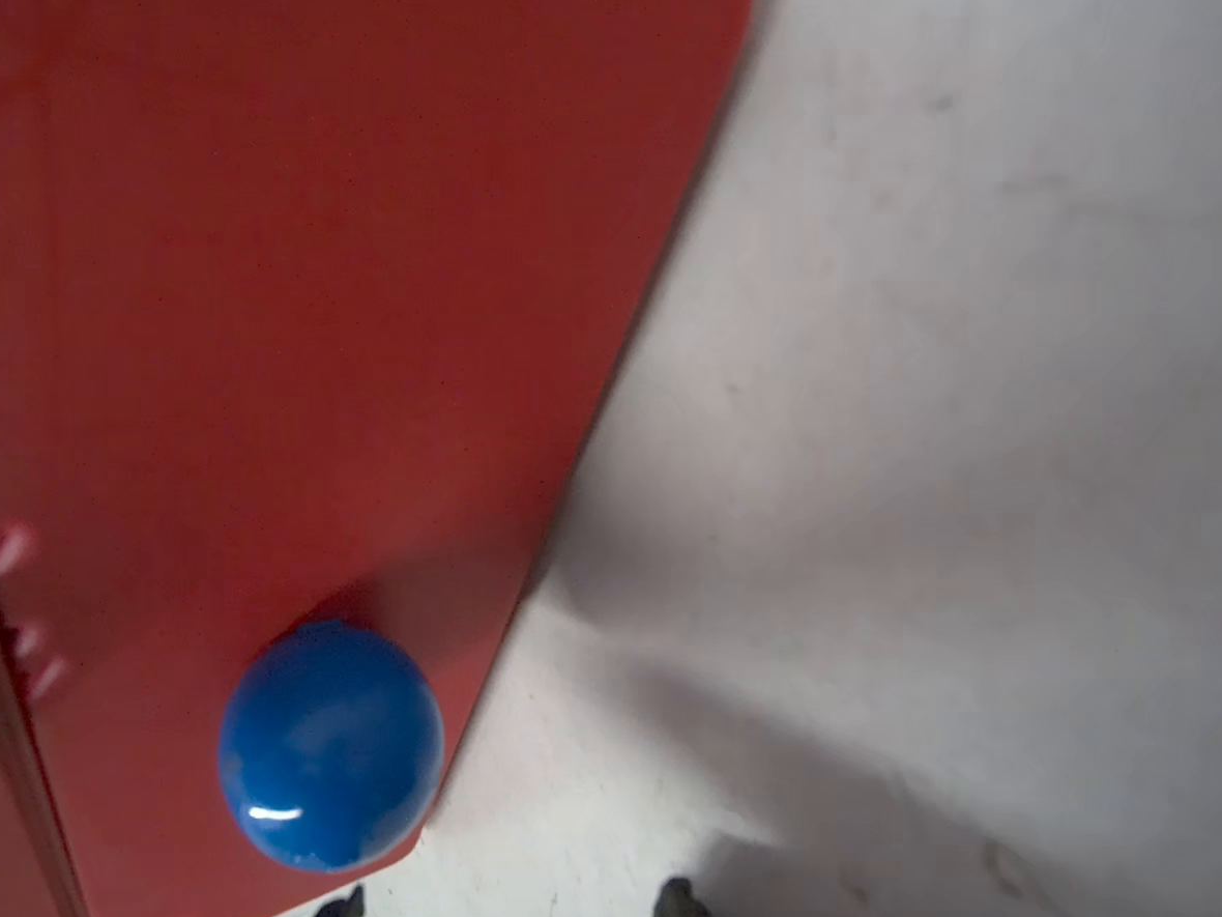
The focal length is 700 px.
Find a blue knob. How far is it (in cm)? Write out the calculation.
Location: (335, 721)
Edges: (223, 718), (437, 779)
Apparent size = sqrt((437 - 223)^2 + (779 - 718)^2) = 223 px
Real size: about 3.0 cm
Depth = focal length * real size / apparent size = 700 * 3.0 / 223 = 9.4 cm
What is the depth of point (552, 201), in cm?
6.9
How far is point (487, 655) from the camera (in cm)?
12.6
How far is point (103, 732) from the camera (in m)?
0.09
